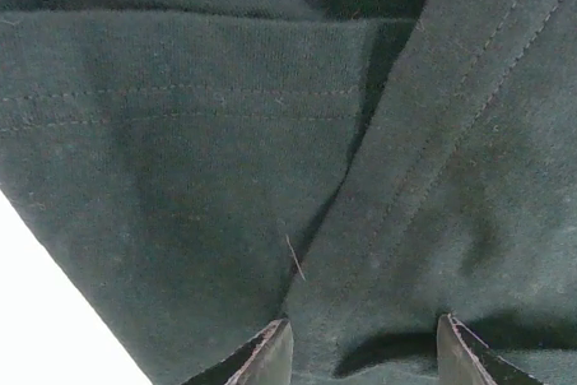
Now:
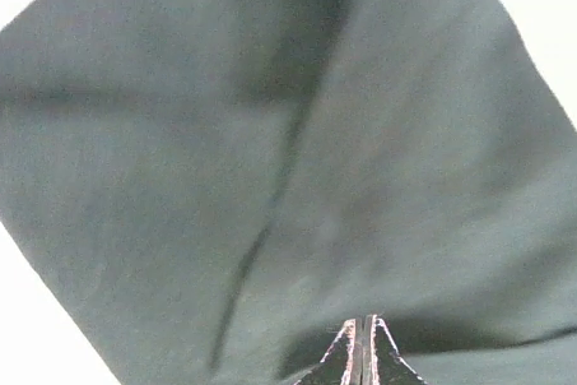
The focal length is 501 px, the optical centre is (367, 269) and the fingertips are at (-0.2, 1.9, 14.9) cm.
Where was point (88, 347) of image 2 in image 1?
[113, 341]
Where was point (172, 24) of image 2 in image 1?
out of view
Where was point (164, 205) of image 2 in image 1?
[204, 144]
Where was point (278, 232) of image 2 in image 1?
[351, 200]
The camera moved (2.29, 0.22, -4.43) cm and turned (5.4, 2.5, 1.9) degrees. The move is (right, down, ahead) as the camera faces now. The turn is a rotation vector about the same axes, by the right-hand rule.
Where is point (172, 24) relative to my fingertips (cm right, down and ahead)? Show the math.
Same point in image 1: out of view, so can't triangulate
Estimated depth ≈ 13.3 cm
Right of the camera = (x − centre x) × depth / focal length = (172 − 367) × 13.3 / 501 = -5.2 cm
Down from the camera = (y − centre y) × depth / focal length = (24 − 269) × 13.3 / 501 = -6.5 cm
Offset = (right, down, depth) − fingertips = (-5.2, -6.5, 13.3) − (-0.2, 1.9, 14.9) = (-5.0, -8.4, -1.6) cm
Between the fingers? no
